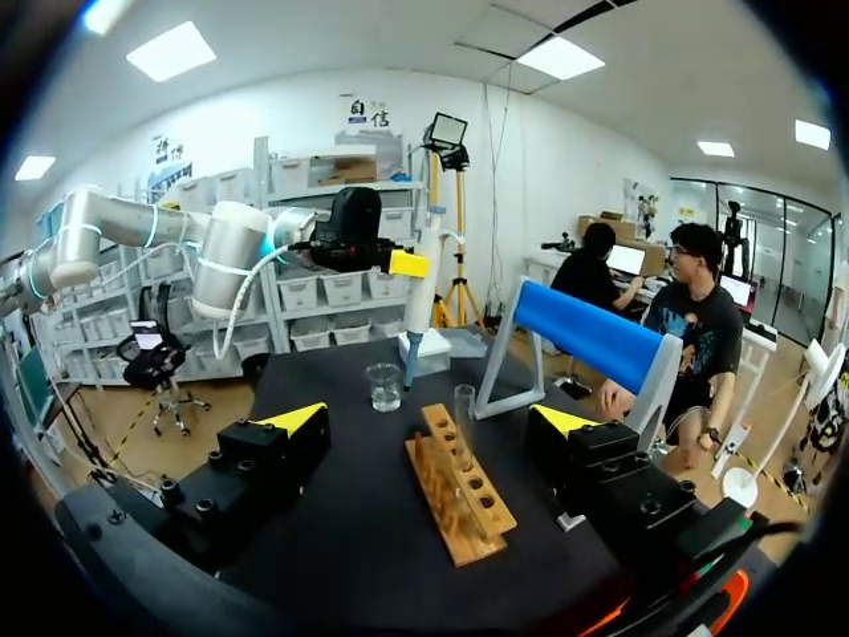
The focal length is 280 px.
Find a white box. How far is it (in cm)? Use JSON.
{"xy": [342, 288], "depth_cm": 185.5}
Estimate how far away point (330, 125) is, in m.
1.93
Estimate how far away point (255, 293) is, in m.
1.72
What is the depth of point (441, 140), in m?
1.61
